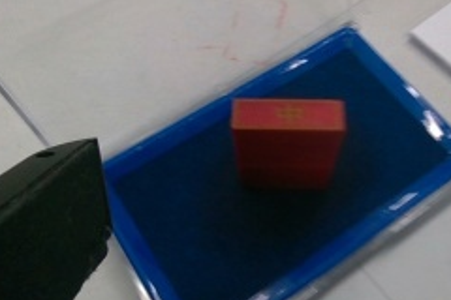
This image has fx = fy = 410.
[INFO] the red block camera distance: 12.4 cm.
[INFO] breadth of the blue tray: 8.1 cm.
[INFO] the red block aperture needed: 3.3 cm.
